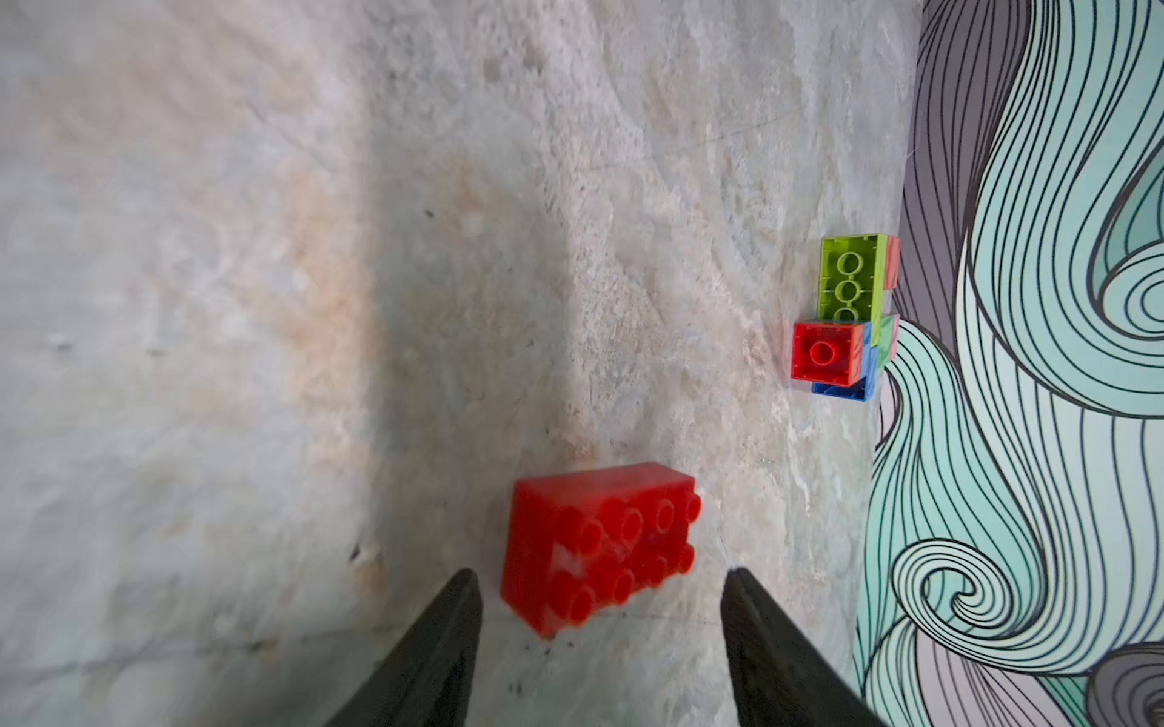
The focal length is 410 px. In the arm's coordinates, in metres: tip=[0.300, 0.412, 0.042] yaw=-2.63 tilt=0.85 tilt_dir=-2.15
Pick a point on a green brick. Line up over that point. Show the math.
Green brick: pixel (850, 255)
Where the gripper would land: (571, 576)
Error right in the picture ≈ 0.235 m
Error up in the picture ≈ 0.094 m
Picture right, in the arm's axes = (cos(yaw), sin(yaw)) = (cos(-2.63), sin(-2.63)) = (-0.872, -0.490)
Picture up, in the arm's axes = (-sin(yaw), cos(yaw)) = (0.490, -0.872)
Move = error right × picture right + error up × picture up = 0.235 × (-0.872, -0.490) + 0.094 × (0.490, -0.872) = (-0.159, -0.197) m
Target = tip + move = (0.300, 0.412) + (-0.159, -0.197) = (0.141, 0.215) m
Distance to move = √((-0.159)² + (-0.197)²) = 0.253 m
Lined up before moving (within 0.02 m)? 0.253 ≥ 0.02, so no
